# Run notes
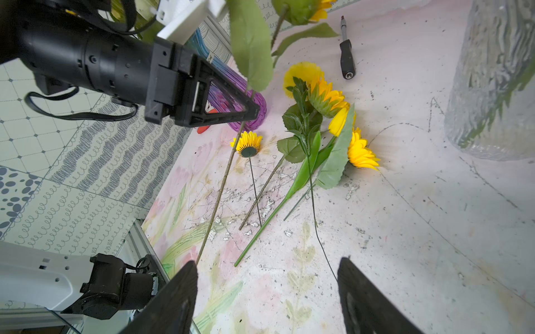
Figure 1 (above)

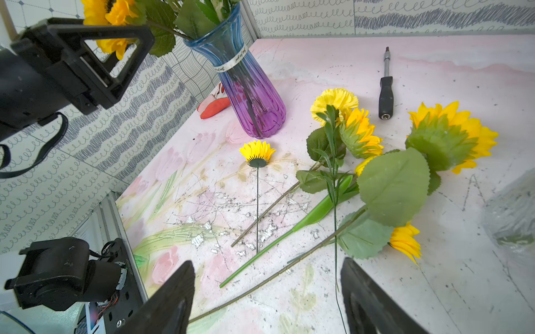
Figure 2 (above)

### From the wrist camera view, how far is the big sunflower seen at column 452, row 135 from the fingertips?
Something like 249 millimetres.

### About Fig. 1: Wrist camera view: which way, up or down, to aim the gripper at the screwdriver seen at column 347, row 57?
Should be up.

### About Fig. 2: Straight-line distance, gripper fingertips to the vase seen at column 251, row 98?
Looks like 300 millimetres.

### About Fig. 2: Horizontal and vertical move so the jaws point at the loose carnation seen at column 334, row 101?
Move 113 millimetres to the right and 35 millimetres up.

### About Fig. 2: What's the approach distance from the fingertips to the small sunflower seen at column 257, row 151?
The small sunflower seen at column 257, row 151: 265 millimetres.

